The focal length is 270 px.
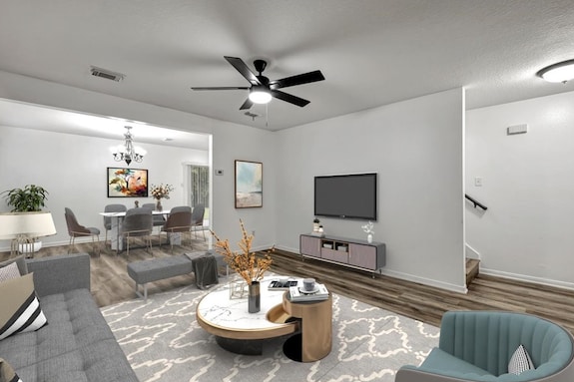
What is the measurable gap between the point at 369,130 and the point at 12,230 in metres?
4.44

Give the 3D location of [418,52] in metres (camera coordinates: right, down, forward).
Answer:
(1.26, -1.33, 2.65)

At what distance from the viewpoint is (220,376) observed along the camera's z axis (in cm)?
187

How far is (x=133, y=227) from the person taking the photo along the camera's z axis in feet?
17.2

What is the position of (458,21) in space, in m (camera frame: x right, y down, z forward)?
(1.34, -1.33, 2.18)

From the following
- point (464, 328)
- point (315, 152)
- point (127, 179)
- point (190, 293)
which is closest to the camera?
point (464, 328)

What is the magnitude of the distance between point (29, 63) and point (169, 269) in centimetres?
267

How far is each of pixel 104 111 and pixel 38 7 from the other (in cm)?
183

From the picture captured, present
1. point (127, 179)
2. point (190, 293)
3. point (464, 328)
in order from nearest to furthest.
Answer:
point (464, 328) < point (190, 293) < point (127, 179)

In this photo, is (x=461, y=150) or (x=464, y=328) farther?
(x=461, y=150)

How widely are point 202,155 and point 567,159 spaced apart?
828cm

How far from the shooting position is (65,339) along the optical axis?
1.55m

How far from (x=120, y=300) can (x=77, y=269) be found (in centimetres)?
99

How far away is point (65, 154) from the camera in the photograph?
624cm

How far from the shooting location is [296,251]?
218 inches

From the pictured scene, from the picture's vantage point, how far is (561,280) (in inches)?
144

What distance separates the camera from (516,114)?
4.00 metres

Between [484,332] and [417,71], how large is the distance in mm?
2650

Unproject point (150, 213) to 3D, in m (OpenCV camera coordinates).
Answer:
(-2.82, 0.48, 5.43)

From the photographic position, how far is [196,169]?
8715 mm

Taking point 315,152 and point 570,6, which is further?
point 315,152

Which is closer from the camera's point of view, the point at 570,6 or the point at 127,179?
the point at 570,6

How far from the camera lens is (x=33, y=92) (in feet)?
10.1
